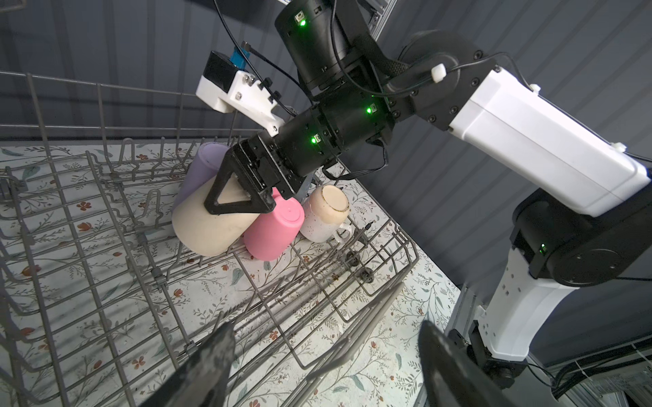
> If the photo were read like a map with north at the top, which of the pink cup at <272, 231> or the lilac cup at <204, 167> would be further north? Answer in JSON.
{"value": "the lilac cup"}
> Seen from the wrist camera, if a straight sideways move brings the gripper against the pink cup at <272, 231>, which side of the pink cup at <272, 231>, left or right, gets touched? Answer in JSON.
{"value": "right"}
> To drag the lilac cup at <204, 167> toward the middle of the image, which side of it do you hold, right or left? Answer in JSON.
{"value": "right"}
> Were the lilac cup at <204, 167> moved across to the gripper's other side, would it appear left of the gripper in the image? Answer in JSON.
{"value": "no"}
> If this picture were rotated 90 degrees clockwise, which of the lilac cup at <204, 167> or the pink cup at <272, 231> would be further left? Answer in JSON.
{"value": "the pink cup"}
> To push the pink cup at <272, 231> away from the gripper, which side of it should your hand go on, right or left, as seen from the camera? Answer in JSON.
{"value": "right"}
